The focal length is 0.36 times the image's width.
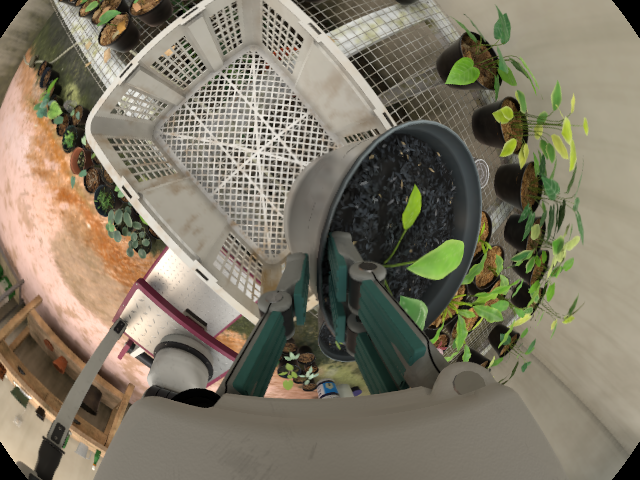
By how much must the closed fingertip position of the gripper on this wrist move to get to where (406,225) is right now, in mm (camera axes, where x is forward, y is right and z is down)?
(7, 54, -31)

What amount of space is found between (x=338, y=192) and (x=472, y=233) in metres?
0.180

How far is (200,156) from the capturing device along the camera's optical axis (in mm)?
407

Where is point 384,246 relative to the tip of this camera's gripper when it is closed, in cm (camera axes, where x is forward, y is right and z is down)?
(4.9, 5.2, -1.7)

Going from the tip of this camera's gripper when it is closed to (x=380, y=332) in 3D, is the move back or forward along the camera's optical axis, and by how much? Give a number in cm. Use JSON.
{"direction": "back", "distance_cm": 6.3}

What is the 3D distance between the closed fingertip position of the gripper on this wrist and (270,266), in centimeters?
39.6

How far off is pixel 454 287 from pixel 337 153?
183 millimetres

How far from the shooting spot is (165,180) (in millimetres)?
339

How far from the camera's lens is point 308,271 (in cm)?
13.6

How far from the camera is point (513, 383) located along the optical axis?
1.393 metres

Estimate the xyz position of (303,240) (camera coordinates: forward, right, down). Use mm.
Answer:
(154, -11, 0)

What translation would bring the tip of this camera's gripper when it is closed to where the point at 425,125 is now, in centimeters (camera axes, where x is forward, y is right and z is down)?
(0.2, 7.3, -10.0)

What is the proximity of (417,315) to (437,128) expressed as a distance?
13.4cm

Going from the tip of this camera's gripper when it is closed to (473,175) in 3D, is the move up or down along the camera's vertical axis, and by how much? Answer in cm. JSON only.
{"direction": "up", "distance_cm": 8.2}

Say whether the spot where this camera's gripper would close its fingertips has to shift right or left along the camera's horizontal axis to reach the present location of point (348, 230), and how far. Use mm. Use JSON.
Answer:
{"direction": "right", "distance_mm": 20}

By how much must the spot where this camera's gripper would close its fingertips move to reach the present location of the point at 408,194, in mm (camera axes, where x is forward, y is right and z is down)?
(45, 72, -59)

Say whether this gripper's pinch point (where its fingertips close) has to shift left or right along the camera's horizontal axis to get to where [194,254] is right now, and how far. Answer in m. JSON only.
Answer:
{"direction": "left", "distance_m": 0.189}

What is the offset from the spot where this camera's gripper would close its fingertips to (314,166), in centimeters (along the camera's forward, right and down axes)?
(6.0, -0.4, -8.5)

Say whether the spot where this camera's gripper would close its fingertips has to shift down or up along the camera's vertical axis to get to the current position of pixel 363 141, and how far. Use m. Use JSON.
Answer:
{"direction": "up", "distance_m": 0.090}

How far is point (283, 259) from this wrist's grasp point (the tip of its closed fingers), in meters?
0.390
